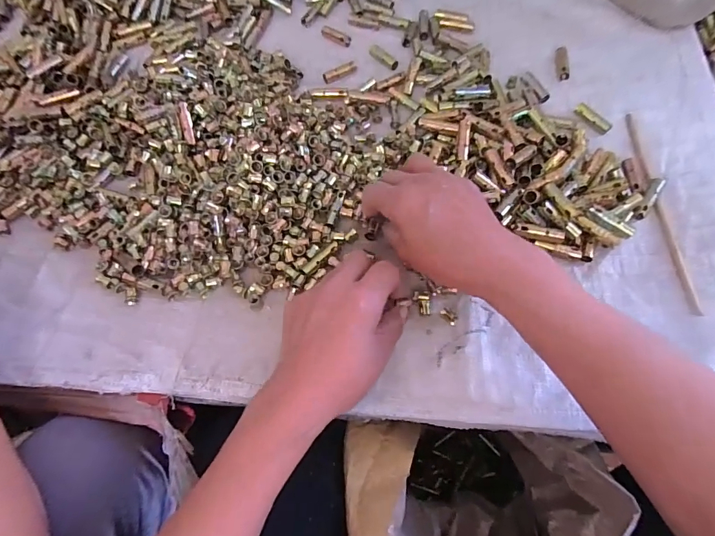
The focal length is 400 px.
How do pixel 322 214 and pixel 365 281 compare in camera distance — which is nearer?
pixel 365 281

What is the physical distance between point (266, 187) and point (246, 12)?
0.28 meters

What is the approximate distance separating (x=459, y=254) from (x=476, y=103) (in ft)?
0.68

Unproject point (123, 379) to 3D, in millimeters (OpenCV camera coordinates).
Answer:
(-189, 90, 327)

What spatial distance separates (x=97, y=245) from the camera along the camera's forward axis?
14.91 inches

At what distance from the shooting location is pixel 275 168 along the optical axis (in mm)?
383

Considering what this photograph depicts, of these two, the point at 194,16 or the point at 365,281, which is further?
the point at 194,16

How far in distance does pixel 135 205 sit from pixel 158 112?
0.344ft

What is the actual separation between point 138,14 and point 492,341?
579 millimetres

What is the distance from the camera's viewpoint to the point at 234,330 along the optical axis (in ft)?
1.14

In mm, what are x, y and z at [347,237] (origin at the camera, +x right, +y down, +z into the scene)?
(-9, -28, 372)

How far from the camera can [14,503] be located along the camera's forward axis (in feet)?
0.87

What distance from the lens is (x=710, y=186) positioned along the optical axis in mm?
369

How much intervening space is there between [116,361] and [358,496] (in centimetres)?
22.6

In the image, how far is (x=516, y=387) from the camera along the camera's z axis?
0.31m

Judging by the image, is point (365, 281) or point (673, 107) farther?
point (673, 107)

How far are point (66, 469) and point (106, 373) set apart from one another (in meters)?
0.08

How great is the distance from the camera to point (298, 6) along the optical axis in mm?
530

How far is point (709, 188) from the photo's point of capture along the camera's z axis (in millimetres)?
368

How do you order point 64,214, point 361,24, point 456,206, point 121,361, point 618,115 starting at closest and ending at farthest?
1. point 456,206
2. point 121,361
3. point 64,214
4. point 618,115
5. point 361,24

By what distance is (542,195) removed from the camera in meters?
0.37

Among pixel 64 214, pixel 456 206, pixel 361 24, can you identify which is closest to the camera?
pixel 456 206

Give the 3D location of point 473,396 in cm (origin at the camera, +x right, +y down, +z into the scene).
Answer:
(9.0, 10.0, 31.6)
